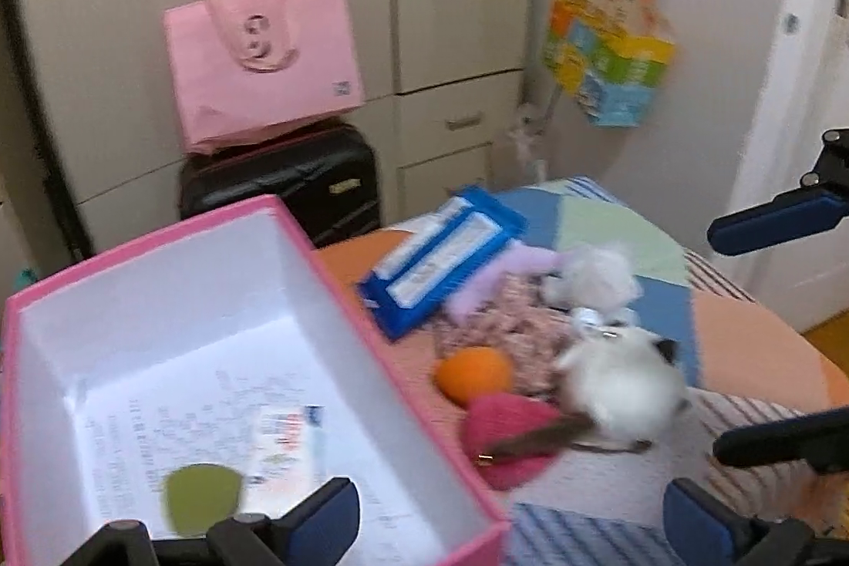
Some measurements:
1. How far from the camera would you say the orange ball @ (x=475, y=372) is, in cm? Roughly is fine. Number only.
37
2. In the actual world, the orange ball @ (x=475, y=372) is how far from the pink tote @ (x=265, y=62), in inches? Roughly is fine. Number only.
30
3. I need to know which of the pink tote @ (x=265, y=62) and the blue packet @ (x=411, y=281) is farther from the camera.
pink tote
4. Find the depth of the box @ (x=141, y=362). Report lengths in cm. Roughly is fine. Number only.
37
